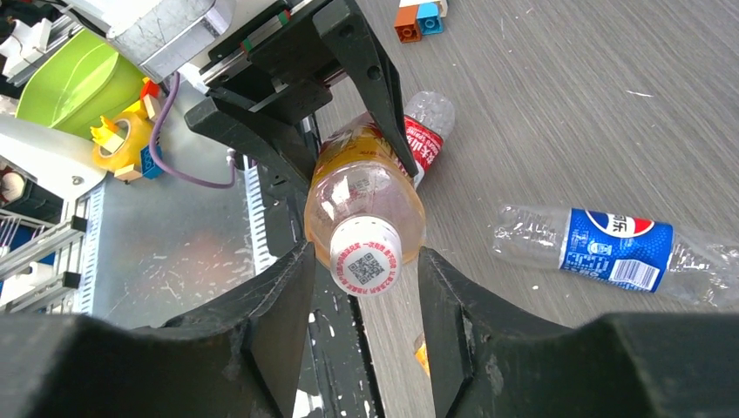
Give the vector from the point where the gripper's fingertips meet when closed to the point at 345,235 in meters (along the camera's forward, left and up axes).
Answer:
(0.000, 0.007, 0.007)

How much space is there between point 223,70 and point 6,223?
2854 millimetres

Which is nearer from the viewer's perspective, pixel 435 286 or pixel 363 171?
pixel 435 286

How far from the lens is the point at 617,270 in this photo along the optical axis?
1.058ft

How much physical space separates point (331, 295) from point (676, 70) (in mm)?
458

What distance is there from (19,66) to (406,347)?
1.382 metres

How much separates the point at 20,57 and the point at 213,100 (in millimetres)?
1329

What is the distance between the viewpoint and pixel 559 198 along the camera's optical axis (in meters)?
0.400

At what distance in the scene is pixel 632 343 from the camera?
33mm

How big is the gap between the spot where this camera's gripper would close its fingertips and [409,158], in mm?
115

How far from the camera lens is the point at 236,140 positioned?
22.1 cm

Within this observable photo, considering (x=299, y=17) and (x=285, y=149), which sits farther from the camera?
(x=285, y=149)

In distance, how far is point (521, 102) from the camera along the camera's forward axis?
1.498 ft

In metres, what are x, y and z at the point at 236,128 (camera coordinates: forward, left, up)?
(0.213, 0.077, 0.046)

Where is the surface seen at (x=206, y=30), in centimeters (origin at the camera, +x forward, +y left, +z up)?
(14.4, 6.4, 7.0)

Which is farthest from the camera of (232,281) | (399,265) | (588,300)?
(232,281)

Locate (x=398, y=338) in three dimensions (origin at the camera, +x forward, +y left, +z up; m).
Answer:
(0.415, -0.030, -0.141)

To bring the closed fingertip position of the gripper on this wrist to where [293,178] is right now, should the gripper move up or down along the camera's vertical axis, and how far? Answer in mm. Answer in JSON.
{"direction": "up", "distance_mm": 38}

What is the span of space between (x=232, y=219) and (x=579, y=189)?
47.1 centimetres

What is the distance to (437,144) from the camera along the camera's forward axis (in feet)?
1.451

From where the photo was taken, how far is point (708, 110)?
0.372 meters

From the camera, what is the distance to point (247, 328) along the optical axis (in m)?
0.070

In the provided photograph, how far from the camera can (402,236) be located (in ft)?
0.567

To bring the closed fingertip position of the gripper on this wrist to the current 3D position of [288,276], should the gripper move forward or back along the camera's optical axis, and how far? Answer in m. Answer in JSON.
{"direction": "back", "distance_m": 0.043}

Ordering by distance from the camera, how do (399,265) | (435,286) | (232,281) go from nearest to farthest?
1. (435,286)
2. (399,265)
3. (232,281)

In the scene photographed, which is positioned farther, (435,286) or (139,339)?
(435,286)

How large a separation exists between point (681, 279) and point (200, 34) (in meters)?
0.376
